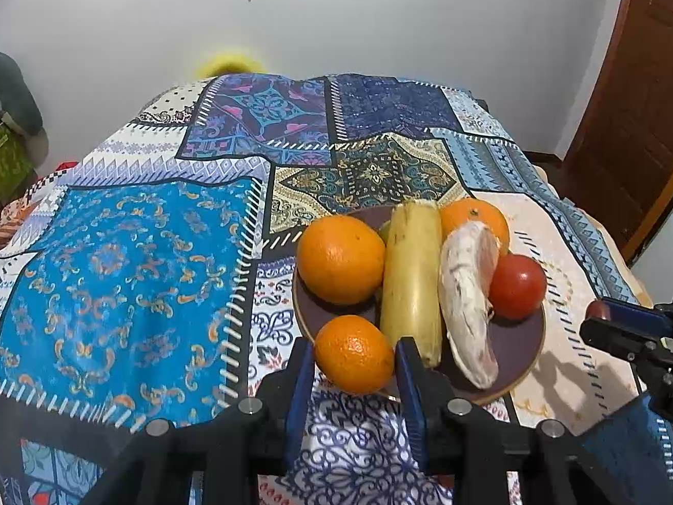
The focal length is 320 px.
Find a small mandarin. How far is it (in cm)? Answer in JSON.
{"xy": [354, 354], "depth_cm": 12.5}
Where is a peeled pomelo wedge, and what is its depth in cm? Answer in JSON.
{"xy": [469, 295], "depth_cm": 15.9}
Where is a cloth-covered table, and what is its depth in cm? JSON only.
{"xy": [115, 285], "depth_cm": 18.4}
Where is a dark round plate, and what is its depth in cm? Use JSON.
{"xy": [520, 341], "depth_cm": 20.2}
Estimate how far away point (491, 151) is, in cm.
44.0
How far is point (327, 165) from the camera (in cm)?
36.7
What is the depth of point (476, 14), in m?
1.00
